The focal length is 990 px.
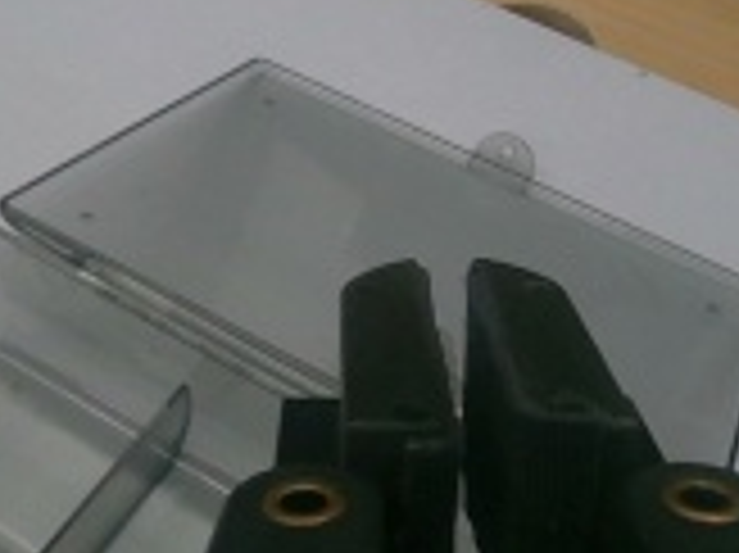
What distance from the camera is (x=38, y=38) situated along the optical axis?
13.32 inches

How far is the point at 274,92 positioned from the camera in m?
0.33

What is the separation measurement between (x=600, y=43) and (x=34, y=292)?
0.25 metres

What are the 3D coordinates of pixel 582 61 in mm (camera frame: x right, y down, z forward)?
(76, -77, 355)

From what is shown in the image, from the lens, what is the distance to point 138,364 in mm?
243

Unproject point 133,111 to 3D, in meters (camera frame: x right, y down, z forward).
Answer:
(-0.077, -0.054, 0.322)

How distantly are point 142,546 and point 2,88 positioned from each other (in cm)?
16.9

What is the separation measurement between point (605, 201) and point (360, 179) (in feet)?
0.26

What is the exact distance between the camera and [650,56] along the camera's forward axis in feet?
1.28

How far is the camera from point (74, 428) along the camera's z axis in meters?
0.25

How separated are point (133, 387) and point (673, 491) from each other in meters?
0.20

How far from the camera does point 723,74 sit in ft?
1.27

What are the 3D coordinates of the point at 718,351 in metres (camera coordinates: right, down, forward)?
(0.098, 0.021, 0.280)

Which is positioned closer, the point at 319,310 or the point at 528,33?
the point at 319,310

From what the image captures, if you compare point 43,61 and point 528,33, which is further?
point 528,33

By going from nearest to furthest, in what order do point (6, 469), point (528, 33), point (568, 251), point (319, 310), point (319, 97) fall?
point (6, 469), point (319, 310), point (568, 251), point (319, 97), point (528, 33)

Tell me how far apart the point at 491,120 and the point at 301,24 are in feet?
0.26

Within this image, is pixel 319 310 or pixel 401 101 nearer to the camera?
pixel 319 310

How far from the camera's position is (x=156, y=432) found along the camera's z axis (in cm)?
22.8

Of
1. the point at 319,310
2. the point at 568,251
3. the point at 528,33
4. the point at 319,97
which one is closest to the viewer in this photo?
the point at 319,310

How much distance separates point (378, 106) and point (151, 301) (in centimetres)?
13.5

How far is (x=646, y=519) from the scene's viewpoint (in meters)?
0.07

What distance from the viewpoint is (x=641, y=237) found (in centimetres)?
30.3
